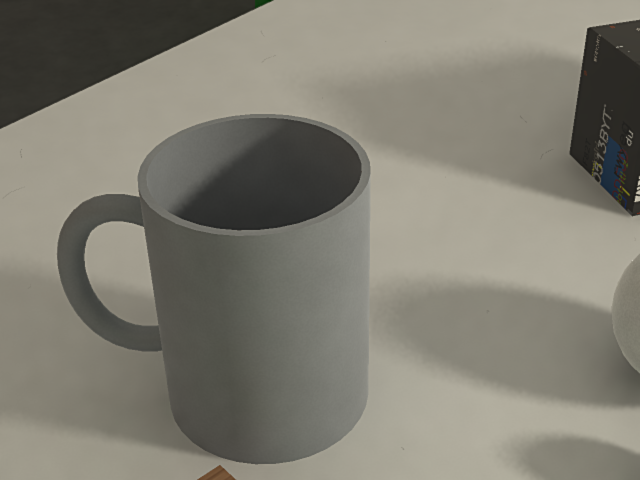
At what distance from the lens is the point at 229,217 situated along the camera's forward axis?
0.392 m

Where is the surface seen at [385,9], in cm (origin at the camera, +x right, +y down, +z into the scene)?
(4.6, -16.3, 71.1)

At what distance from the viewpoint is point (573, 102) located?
0.592 meters

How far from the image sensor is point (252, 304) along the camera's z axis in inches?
12.76

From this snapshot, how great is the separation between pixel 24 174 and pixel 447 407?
274 mm

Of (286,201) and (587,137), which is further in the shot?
(587,137)

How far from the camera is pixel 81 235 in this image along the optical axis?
0.358 m

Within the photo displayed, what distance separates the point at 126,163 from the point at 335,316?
242 mm

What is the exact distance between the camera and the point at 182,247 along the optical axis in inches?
12.55

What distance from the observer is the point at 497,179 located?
20.63 inches

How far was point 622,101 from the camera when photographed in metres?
0.481

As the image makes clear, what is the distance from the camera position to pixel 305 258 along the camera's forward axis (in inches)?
12.53

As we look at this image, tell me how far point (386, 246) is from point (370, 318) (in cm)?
5.4

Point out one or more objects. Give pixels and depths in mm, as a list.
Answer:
- mug (247, 293): 321 mm

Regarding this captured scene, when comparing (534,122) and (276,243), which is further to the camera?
(534,122)

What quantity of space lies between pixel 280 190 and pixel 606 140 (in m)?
0.198

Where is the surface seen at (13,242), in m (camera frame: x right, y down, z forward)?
(-0.148, 0.001, 0.486)

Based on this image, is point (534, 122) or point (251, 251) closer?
point (251, 251)
